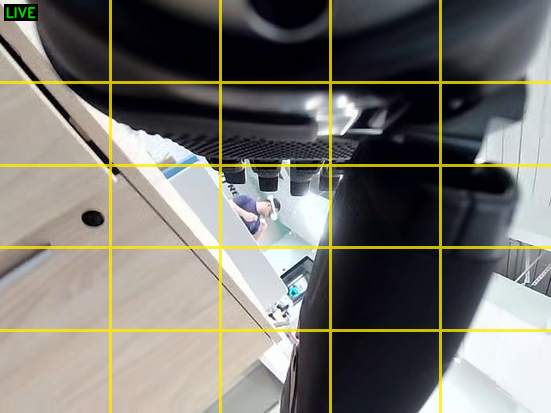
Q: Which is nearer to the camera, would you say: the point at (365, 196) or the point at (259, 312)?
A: The point at (365, 196)
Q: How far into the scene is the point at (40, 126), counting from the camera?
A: 24.4 cm
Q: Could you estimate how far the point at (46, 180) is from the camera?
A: 26.2 cm
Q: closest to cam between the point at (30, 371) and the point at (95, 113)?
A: The point at (95, 113)
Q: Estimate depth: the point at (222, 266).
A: 40.8 cm
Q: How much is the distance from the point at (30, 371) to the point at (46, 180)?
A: 26.3 cm
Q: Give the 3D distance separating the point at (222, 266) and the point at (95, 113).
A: 25.3 cm
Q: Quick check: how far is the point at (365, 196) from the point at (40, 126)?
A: 33.0 cm
